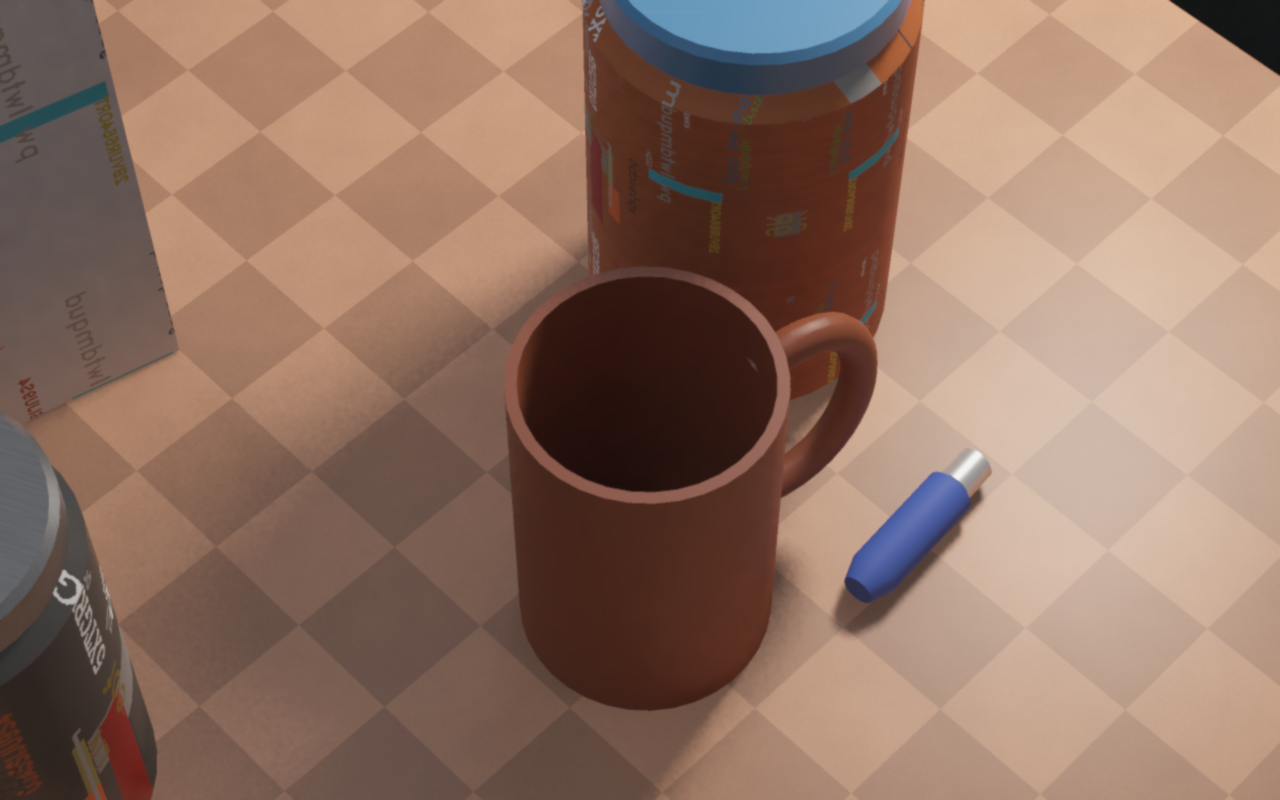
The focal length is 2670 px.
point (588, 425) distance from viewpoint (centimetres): 70.6
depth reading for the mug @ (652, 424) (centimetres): 71.2
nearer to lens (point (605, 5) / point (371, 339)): point (605, 5)
